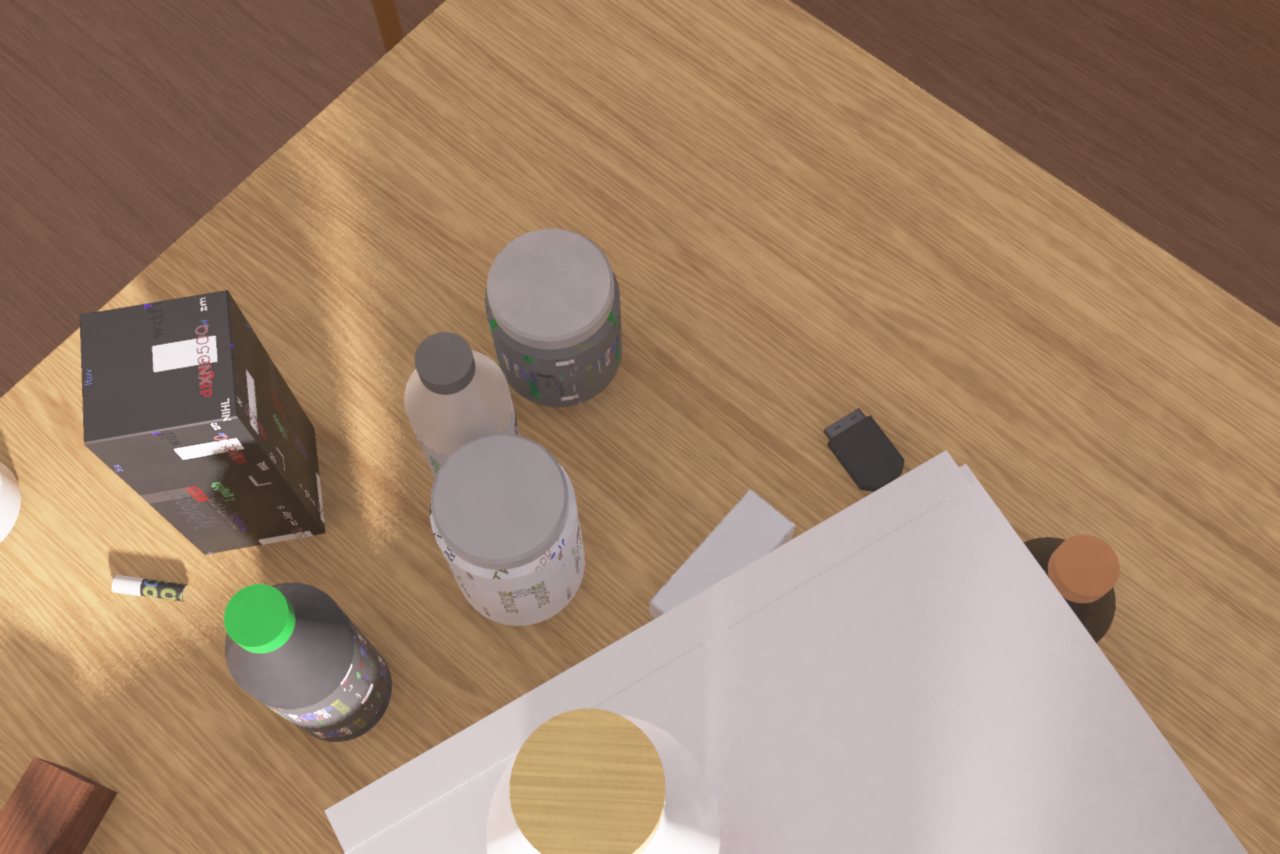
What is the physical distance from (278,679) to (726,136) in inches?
19.30

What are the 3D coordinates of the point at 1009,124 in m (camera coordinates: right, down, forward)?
(0.468, -0.383, 1.695)

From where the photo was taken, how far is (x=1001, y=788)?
1.574ft

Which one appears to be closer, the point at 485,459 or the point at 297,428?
the point at 485,459

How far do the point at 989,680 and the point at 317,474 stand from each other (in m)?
0.48

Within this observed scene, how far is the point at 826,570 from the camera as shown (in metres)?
0.51

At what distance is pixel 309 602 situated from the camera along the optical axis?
0.66m

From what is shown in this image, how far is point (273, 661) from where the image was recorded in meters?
0.64

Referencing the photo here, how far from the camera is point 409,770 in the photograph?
48.3 cm

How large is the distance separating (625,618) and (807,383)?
0.633 feet

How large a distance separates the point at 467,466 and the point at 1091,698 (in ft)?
1.12

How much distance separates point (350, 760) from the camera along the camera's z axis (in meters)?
0.77

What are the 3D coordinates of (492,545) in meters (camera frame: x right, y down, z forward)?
(-0.076, 0.061, 0.686)

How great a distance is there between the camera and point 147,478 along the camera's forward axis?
2.285 feet

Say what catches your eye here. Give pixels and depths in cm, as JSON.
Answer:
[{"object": "jar", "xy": [555, 317], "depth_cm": 77.0}, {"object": "bottle", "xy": [455, 397], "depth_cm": 70.2}]

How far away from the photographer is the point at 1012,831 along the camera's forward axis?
474 millimetres

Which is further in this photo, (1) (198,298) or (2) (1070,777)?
(1) (198,298)
